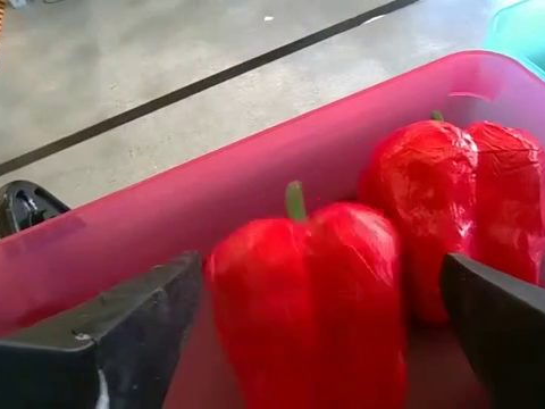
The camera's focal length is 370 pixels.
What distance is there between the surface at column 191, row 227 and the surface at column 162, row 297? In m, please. 0.084m
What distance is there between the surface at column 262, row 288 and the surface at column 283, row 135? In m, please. 0.069m
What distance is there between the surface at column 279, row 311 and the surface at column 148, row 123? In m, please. 1.541m
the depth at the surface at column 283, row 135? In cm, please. 14.8cm
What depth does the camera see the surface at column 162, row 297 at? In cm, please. 8.3cm
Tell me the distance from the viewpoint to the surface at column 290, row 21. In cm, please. 169.6cm
